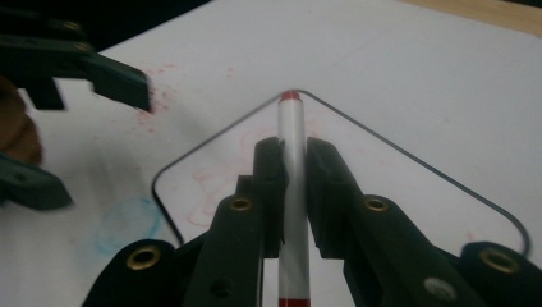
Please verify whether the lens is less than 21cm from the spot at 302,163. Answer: yep
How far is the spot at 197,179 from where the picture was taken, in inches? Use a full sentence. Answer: From the lens, the spot at 197,179 is about 8.4in away.
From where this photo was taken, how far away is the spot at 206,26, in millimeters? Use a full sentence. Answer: In this image, the depth of the spot at 206,26 is roughly 390mm.
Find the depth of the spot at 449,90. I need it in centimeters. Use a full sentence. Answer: Along the camera's viewing axis, the spot at 449,90 is 23.6cm out.
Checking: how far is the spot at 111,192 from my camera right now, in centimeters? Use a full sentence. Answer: The z-distance from the camera to the spot at 111,192 is 22.2cm.
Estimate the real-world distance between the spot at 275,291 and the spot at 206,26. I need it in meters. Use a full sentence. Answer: The spot at 275,291 and the spot at 206,26 are 0.360m apart.
